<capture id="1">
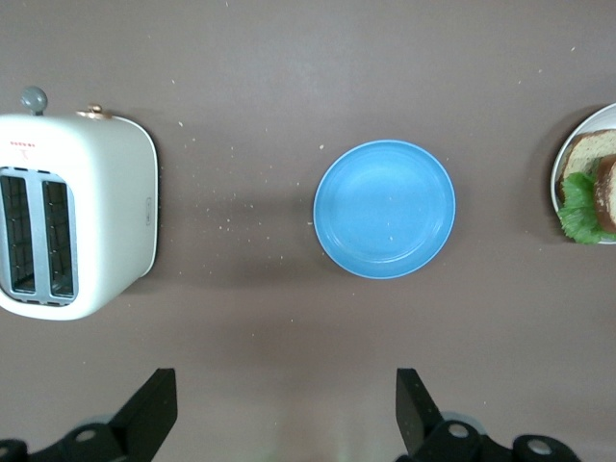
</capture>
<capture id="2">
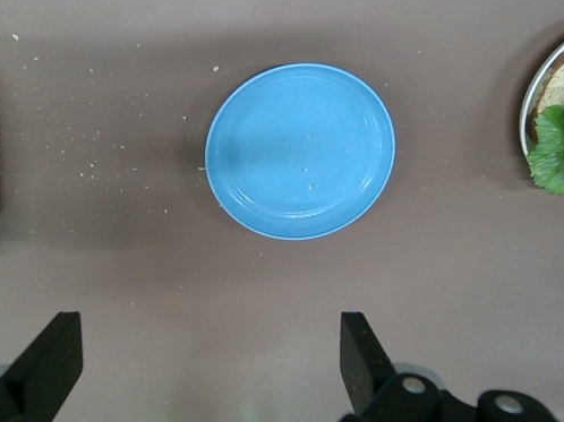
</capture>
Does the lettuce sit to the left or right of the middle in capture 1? Right.
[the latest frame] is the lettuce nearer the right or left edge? Right.
